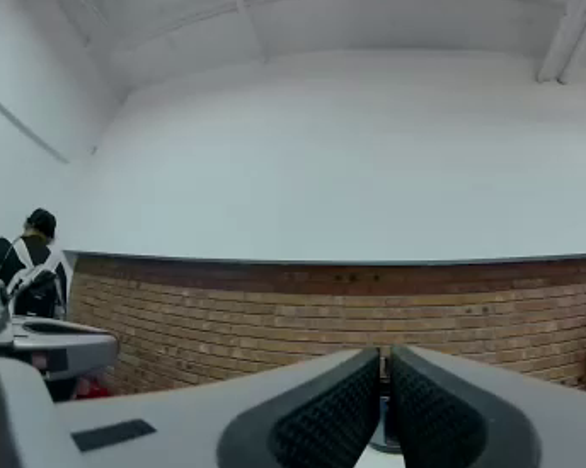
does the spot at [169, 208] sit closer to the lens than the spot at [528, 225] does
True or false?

False

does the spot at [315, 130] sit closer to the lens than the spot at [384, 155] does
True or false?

False

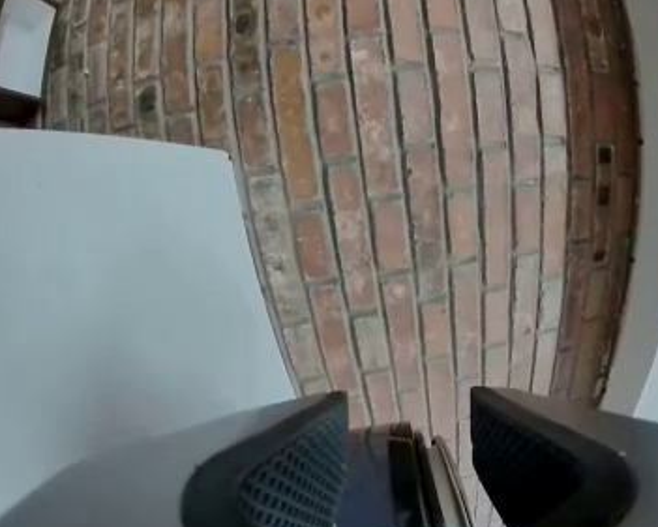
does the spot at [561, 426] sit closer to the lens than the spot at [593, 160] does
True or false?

True

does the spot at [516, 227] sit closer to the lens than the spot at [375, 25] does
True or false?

False

